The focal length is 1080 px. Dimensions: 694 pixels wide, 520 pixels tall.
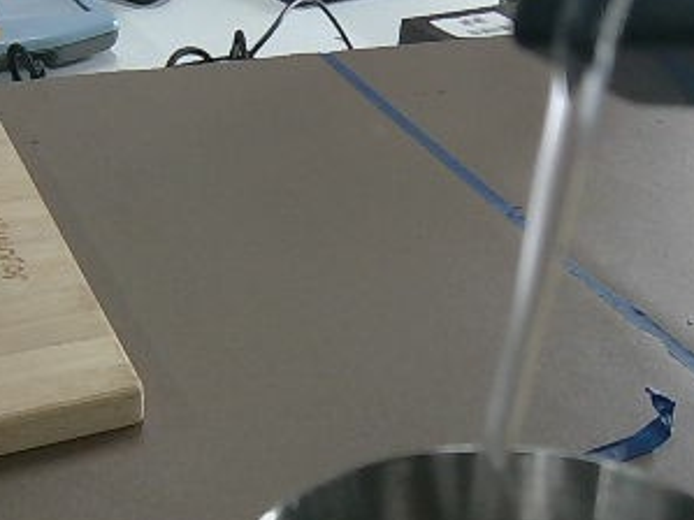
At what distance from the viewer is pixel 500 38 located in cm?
80.4

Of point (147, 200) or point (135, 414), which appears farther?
point (147, 200)

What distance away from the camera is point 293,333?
1.529 feet

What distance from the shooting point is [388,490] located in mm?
159

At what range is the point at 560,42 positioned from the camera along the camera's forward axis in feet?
0.337

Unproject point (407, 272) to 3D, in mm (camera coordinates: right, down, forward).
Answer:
(29, 6, 517)

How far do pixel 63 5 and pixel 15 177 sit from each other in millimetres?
480

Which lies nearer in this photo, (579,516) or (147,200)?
(579,516)

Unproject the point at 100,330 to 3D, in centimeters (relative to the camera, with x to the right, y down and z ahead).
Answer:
(-9.6, 2.8, 42.5)

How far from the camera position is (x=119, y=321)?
1.513 feet

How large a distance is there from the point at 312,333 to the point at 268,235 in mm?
82

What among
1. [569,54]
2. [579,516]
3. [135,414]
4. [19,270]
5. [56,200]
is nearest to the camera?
[569,54]

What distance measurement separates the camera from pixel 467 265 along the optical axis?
52.9 centimetres

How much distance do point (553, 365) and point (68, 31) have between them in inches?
23.31

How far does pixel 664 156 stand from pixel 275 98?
24.3 centimetres

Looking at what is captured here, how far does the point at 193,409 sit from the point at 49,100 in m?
0.282

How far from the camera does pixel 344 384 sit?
0.440 metres

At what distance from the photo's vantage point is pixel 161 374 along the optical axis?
1.423 ft

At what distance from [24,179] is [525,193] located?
0.870 feet

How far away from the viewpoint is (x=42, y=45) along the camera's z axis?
888mm

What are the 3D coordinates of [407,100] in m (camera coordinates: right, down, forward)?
(0.039, -0.101, 0.690)

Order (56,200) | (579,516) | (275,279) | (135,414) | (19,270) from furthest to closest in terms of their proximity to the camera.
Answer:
(56,200), (275,279), (19,270), (135,414), (579,516)

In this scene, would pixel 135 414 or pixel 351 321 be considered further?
pixel 351 321
